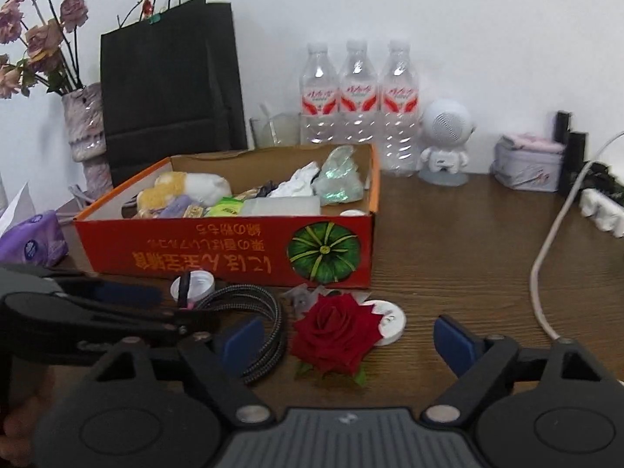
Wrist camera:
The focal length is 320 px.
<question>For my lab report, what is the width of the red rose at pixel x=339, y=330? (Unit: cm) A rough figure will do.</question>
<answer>Probably around 5 cm.</answer>
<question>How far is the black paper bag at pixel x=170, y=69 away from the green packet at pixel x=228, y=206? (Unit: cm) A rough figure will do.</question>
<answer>I'd say 26 cm.</answer>
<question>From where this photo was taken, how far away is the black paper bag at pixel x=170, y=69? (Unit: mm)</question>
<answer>Looks like 392 mm.</answer>
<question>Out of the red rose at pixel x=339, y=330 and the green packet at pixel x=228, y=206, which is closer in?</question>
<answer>The red rose is in front.</answer>
